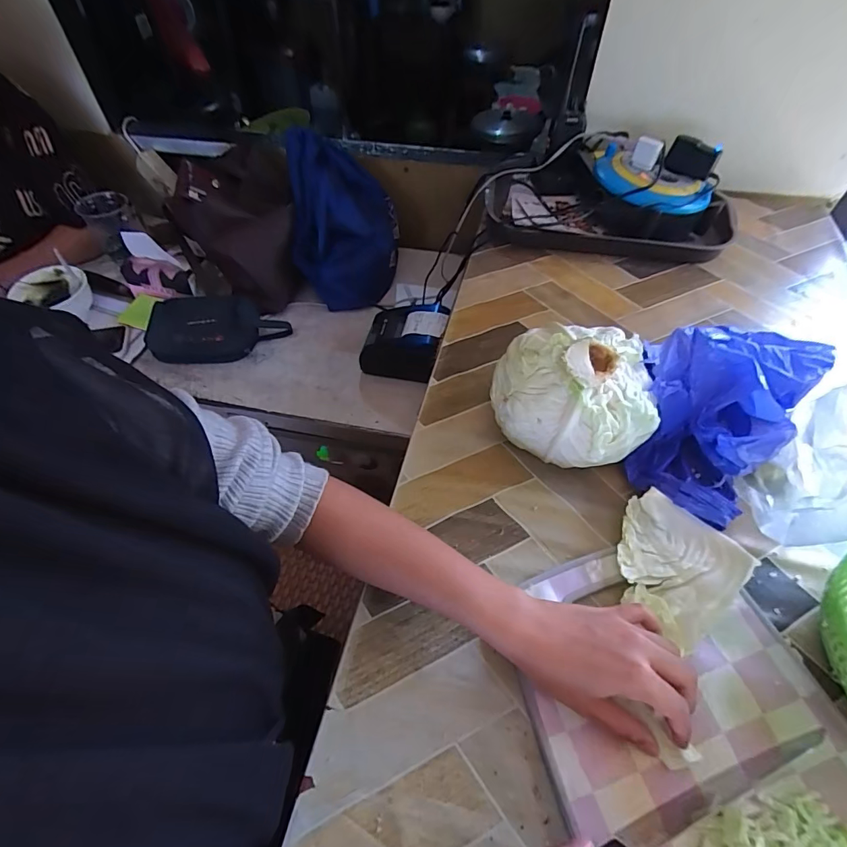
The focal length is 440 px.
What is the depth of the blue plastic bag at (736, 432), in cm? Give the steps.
Opposite edges: (802, 340), (714, 528)
Actual span ≈ 21.0 cm
Apparent span = √((802 − 714)² + (528 − 340)²) = 208 px
Distance = focal length × actual span / apparent span = 440 × 21.0 / 208 = 44.4 cm
